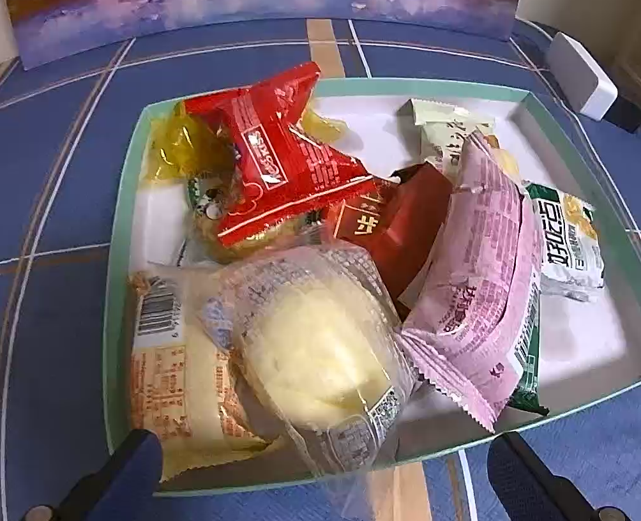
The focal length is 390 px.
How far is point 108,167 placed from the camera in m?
0.243

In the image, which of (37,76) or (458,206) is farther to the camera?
(37,76)

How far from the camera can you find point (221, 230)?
17.5 centimetres

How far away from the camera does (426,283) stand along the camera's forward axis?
0.448ft

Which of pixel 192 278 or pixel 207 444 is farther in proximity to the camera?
pixel 192 278

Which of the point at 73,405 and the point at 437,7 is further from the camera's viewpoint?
the point at 437,7

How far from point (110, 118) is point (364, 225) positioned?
232mm

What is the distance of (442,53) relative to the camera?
342mm

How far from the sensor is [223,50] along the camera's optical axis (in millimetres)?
328

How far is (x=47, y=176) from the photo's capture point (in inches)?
9.48

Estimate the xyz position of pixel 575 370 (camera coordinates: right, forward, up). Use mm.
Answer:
(140, 175, -55)

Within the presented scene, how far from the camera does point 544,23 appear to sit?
450 millimetres

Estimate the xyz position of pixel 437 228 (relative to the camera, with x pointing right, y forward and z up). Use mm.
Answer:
(52, 172, 15)

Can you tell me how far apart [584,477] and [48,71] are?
59.6cm

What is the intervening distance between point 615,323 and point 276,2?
0.419 meters

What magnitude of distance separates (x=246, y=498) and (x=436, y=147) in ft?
0.717

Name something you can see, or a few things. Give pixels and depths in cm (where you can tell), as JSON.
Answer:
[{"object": "red packet", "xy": [282, 154], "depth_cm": 16.1}, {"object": "clear-wrapped pale bun", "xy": [315, 346]}, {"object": "orange-printed bread pack", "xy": [181, 371], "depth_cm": 12.5}, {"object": "yellow wrapper", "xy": [181, 149], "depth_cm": 19.5}, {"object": "pink packet", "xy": [481, 276], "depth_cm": 12.1}, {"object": "shallow green-rimmed box", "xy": [122, 225], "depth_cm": 18.6}]

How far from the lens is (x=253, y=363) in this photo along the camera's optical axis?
12.2 cm
